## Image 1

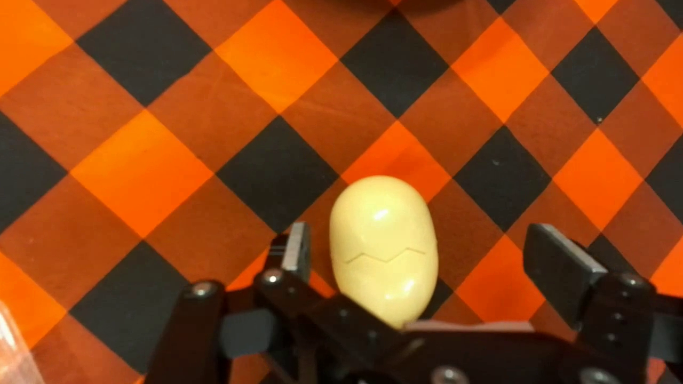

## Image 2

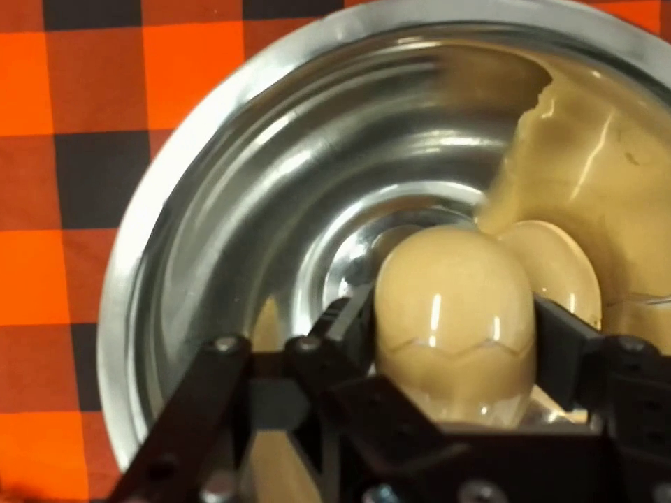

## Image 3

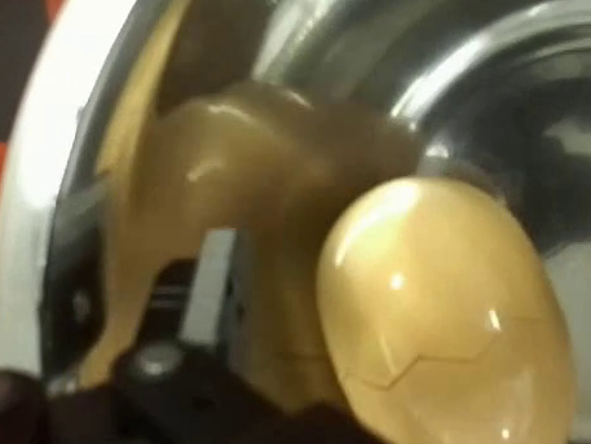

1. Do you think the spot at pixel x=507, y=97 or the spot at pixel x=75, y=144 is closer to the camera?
the spot at pixel x=75, y=144
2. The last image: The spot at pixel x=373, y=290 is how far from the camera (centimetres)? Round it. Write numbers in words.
seventeen centimetres
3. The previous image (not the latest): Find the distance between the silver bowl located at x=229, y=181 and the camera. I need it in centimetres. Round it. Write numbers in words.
sixteen centimetres
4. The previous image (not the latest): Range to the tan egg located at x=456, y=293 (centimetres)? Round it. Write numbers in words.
fourteen centimetres
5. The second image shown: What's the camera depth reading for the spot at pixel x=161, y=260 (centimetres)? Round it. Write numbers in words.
sixteen centimetres
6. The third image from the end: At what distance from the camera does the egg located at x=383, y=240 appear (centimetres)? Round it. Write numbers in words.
sixteen centimetres
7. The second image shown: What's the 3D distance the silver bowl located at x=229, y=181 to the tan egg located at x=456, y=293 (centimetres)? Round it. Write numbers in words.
eight centimetres
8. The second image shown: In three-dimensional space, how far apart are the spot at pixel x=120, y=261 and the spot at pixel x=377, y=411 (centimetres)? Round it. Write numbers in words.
ten centimetres
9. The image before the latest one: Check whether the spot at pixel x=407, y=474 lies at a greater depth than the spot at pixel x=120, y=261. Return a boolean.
false
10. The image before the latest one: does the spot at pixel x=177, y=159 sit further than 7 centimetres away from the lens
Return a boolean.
true
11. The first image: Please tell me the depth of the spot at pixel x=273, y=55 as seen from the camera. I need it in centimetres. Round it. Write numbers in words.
nineteen centimetres
